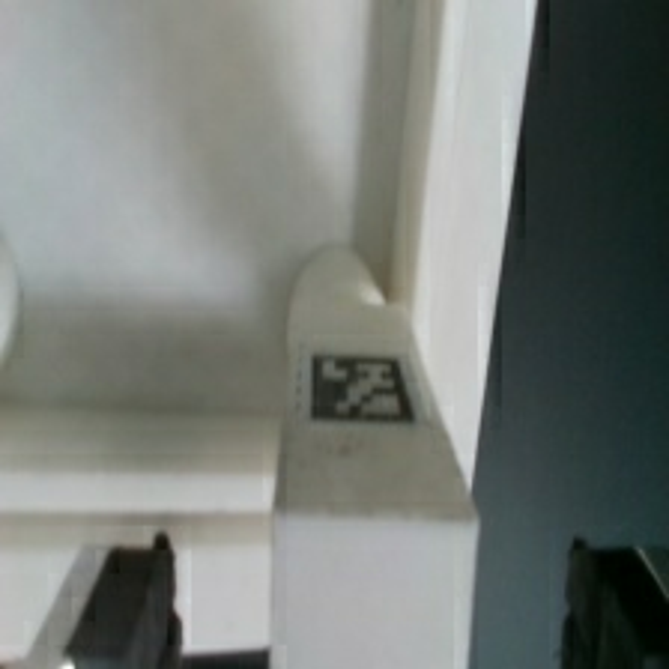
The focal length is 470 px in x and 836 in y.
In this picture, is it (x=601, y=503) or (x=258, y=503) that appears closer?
(x=258, y=503)

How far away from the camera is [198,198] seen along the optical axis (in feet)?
0.50

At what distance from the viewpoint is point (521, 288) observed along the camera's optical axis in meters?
0.18

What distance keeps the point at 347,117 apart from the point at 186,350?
0.07 m

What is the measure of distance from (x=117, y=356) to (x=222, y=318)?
3.5 cm

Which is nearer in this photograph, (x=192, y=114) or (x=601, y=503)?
(x=192, y=114)

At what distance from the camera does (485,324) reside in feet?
0.49

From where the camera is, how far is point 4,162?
5.51 inches

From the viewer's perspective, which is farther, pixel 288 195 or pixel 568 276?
pixel 568 276

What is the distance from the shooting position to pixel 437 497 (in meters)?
0.08

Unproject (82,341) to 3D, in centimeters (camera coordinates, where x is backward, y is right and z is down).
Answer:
(-15.4, -8.4, 0.2)

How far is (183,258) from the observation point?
0.509ft

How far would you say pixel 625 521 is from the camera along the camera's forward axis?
0.713 ft

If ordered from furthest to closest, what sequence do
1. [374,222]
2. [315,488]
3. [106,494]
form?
[374,222]
[106,494]
[315,488]

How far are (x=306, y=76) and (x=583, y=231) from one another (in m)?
0.11

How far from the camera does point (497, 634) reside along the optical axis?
0.703ft

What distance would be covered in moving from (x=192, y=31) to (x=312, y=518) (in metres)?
0.10

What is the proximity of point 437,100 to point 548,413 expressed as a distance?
0.10 meters

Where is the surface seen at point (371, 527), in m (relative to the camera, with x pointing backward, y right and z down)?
(-0.077, 0.005, 0.018)

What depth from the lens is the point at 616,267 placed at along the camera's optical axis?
0.19 meters

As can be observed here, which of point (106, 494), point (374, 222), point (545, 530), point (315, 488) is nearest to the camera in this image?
point (315, 488)

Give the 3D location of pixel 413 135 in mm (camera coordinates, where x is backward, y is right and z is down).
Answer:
(-149, 23, -34)

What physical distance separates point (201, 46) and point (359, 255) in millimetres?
63
